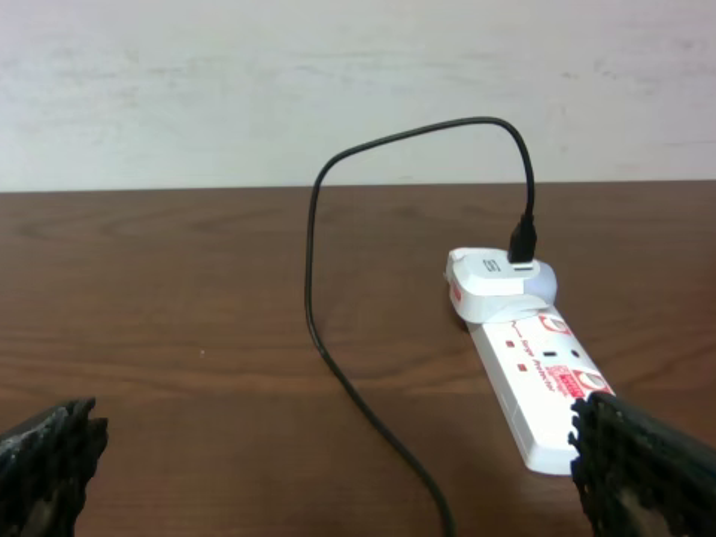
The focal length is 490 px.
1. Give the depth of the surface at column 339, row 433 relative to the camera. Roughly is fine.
29 cm
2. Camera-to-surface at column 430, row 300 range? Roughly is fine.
41 cm
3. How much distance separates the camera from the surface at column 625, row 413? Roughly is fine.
8 cm
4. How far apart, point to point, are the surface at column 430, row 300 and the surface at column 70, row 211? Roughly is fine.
44 cm
